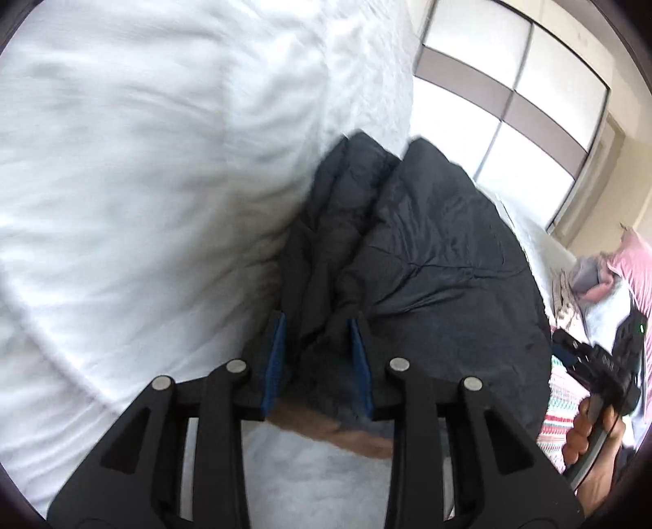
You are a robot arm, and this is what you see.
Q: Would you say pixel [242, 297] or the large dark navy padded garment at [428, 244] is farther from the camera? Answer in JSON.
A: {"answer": "pixel [242, 297]"}
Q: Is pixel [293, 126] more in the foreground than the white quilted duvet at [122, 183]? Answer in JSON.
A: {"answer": false}
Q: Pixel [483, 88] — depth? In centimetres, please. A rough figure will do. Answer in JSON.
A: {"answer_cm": 130}
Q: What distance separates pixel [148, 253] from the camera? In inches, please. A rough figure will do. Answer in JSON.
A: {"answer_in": 4}
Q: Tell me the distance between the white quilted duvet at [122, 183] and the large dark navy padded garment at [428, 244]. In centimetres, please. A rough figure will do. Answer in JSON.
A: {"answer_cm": 18}
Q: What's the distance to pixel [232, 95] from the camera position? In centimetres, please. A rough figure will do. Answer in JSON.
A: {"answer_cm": 12}
